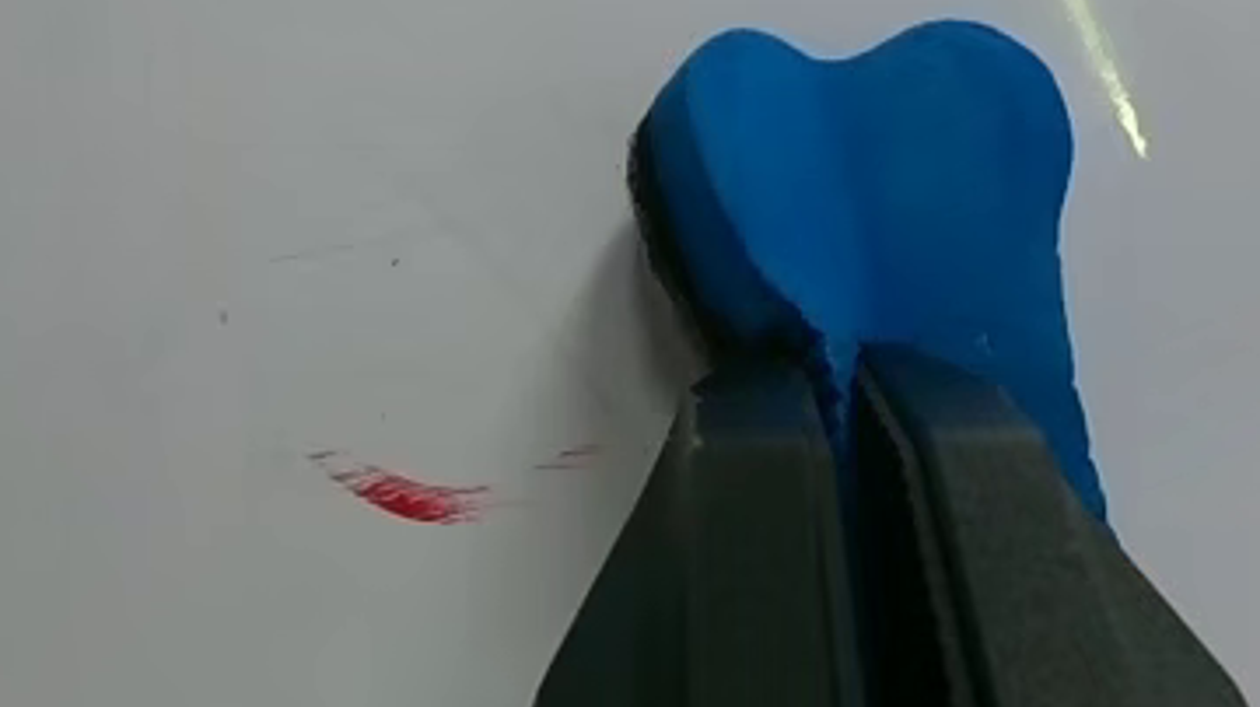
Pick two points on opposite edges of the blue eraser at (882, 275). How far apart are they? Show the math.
Real size ~ 3.0 cm
Endpoints: (677, 294), (1057, 260)
Size in pixels = sqrt((1057 - 677)**2 + (294 - 260)**2) = 382 px
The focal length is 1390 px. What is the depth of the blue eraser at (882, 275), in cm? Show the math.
Distance from the camera = focal length * real size / size in pixels = 1390 * 3.0 / 382 = 10.9 cm
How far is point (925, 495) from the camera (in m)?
0.073
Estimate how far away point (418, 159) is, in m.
0.123
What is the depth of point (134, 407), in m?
0.117
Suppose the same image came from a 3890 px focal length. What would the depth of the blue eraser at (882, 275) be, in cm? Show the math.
Distance from the camera = focal length * real size / size in pixels = 3890 * 3.0 / 382 = 30.5 cm
